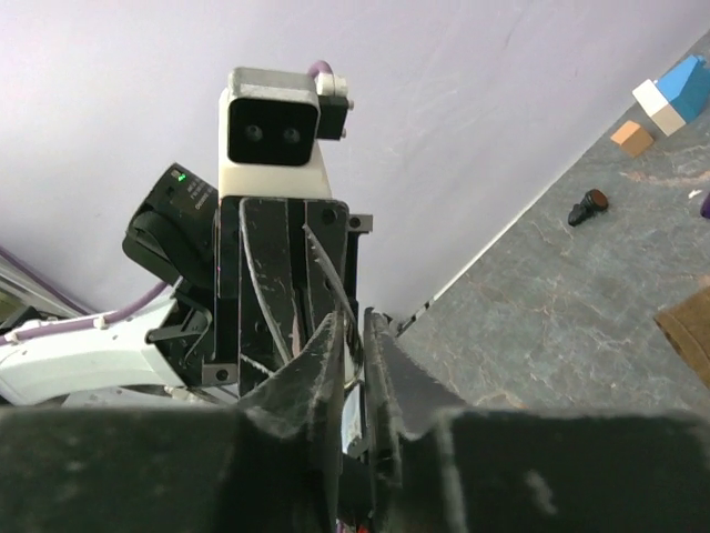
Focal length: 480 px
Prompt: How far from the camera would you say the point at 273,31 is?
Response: 58.1 centimetres.

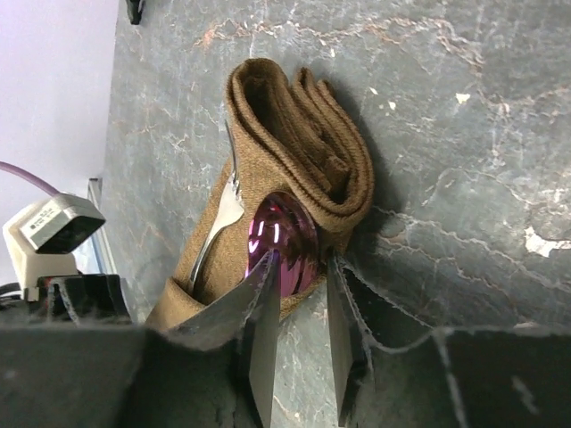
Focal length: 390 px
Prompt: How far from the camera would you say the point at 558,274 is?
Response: 9.0 centimetres.

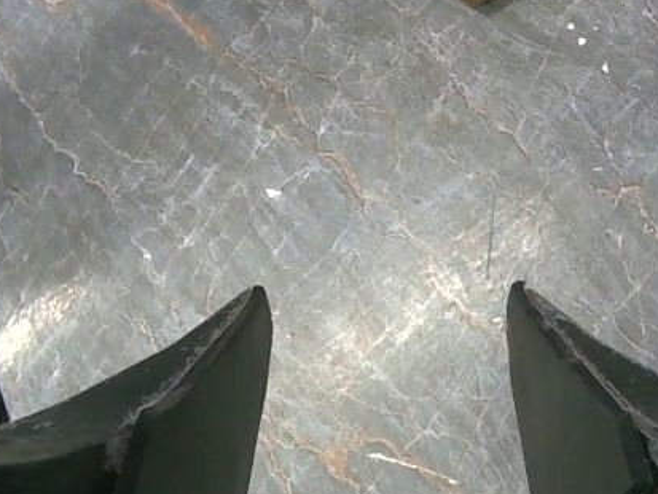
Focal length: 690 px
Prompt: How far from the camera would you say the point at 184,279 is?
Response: 29.6 centimetres.

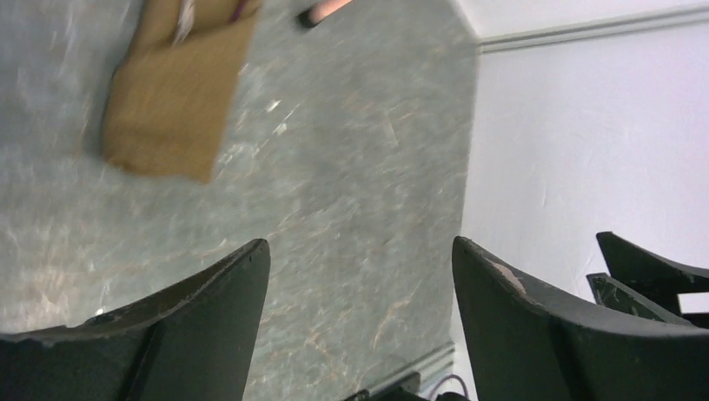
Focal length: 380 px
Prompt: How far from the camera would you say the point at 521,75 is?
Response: 86.4 centimetres.

